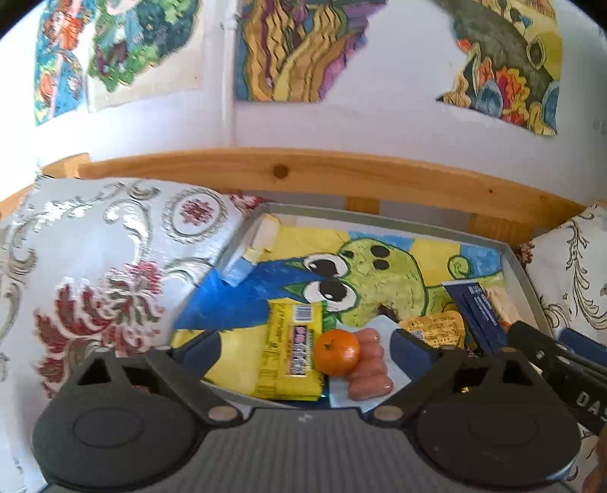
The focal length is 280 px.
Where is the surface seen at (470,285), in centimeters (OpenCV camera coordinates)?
(17.6, 2.4, 26.3)

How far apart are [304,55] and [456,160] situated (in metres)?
0.266

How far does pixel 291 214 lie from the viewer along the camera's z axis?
0.365 m

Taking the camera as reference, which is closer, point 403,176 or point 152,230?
point 152,230

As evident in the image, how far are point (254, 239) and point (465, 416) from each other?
306 mm

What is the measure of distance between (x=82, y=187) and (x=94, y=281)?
12.8cm

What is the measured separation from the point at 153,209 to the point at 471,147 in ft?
1.419

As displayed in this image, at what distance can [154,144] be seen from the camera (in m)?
0.390

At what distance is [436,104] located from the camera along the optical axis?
1.056 ft

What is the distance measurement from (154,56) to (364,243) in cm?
44.1

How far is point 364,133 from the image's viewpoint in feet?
1.186

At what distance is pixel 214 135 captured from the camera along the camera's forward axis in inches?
14.89

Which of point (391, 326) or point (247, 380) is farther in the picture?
point (391, 326)

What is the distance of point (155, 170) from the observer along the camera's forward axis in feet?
1.125

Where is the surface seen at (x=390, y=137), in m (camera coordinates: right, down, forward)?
(0.120, -0.179, 0.359)

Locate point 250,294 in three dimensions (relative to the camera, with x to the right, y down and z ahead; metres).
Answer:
(-0.058, 0.033, 0.285)

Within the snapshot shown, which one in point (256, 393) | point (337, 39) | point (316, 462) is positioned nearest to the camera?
point (316, 462)

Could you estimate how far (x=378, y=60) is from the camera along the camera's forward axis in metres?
0.301

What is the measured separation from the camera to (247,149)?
0.334 m

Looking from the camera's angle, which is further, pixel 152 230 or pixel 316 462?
pixel 152 230

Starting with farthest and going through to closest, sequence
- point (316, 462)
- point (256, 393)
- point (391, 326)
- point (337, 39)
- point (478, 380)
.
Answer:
point (337, 39), point (391, 326), point (256, 393), point (478, 380), point (316, 462)

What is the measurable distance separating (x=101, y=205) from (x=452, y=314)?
0.365 meters

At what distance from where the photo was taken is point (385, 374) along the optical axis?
7.88 inches
